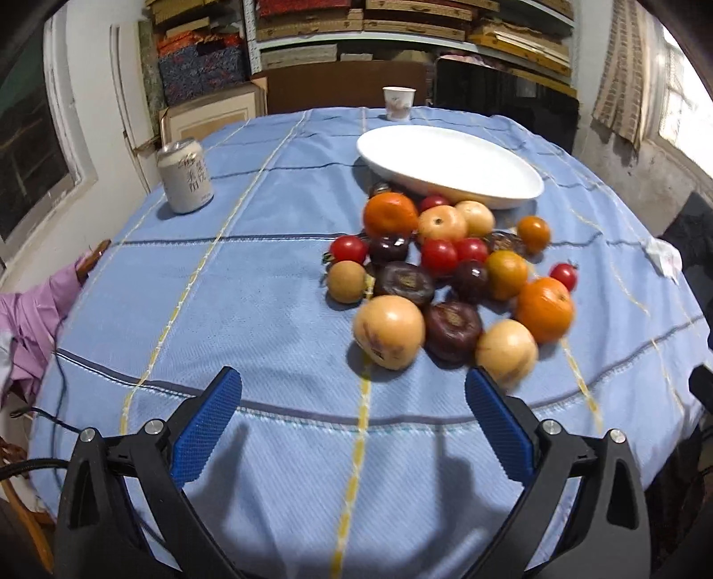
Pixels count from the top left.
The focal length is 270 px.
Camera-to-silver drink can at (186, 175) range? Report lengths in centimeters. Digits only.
26.1

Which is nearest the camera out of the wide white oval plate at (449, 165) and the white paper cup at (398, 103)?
wide white oval plate

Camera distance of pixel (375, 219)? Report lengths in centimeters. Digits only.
21.6

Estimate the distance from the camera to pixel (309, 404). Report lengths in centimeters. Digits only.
14.4

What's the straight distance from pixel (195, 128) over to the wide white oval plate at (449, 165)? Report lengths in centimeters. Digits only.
141.7

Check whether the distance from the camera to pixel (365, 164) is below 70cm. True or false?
True.

